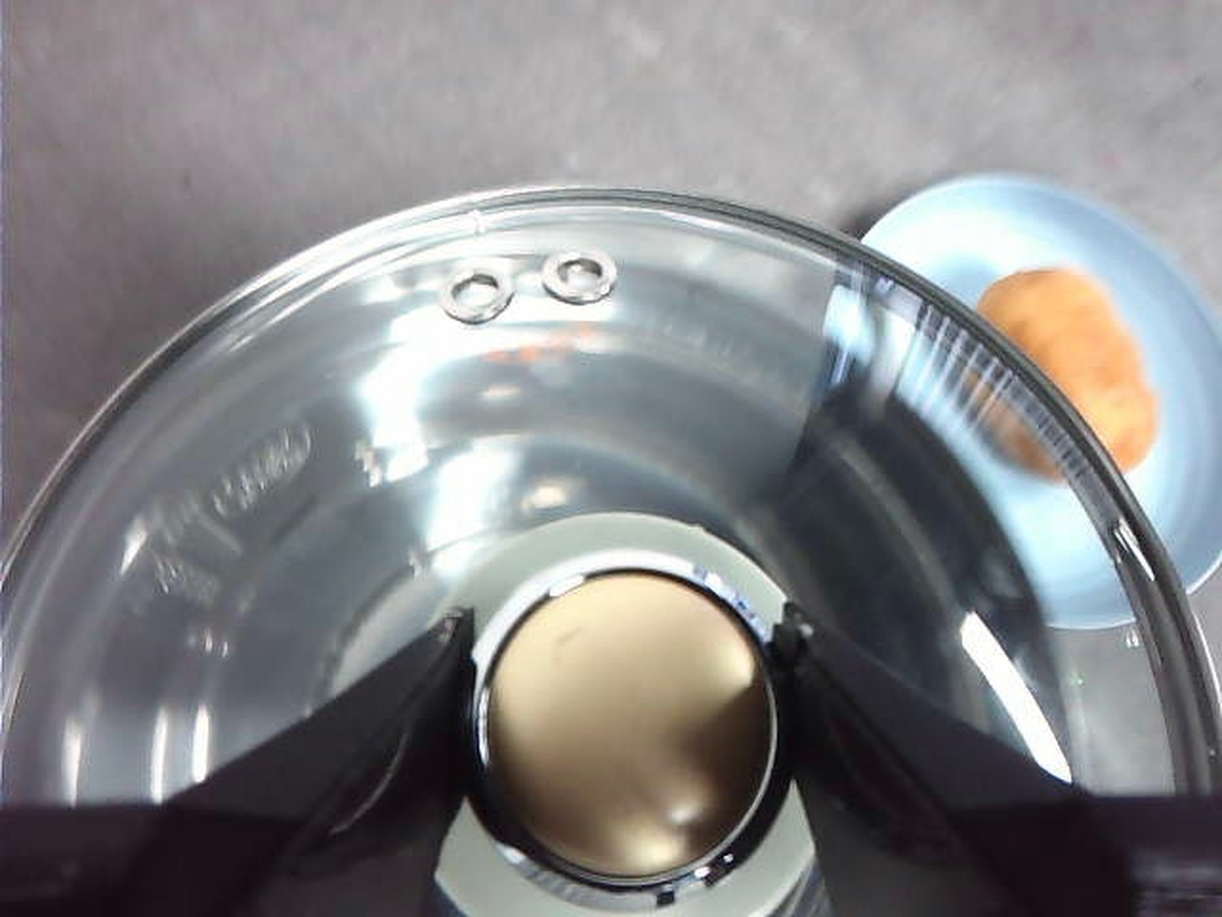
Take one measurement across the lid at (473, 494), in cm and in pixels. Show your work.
Physical size ≈ 19.4 cm
Edge pixels: (41, 499), (1124, 488)
Size in the image = √((1124 - 41)² + (499 - 488)²) = 1083 px
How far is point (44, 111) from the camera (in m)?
0.34
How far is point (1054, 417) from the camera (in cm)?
16.8
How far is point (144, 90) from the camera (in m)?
0.35
